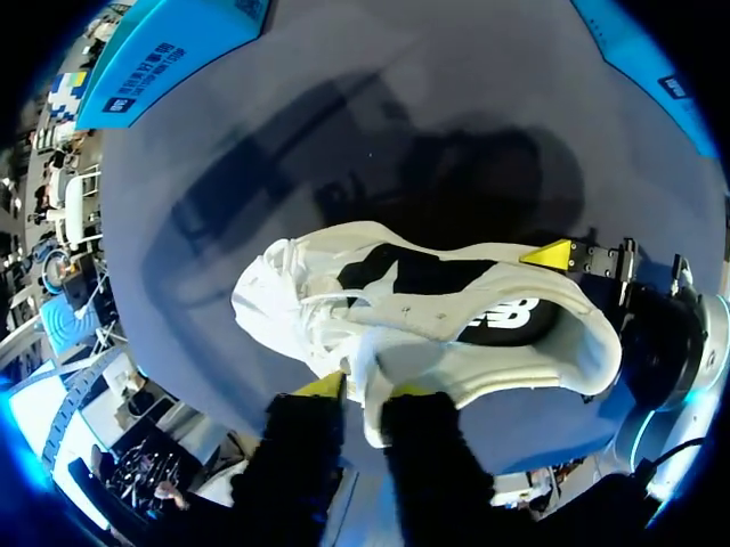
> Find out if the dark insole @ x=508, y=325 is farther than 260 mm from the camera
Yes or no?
no
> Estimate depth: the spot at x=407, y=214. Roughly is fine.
186 mm
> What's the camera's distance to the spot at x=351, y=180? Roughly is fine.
187 mm
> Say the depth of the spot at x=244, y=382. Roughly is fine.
305 mm
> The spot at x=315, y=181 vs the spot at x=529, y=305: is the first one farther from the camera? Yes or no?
yes
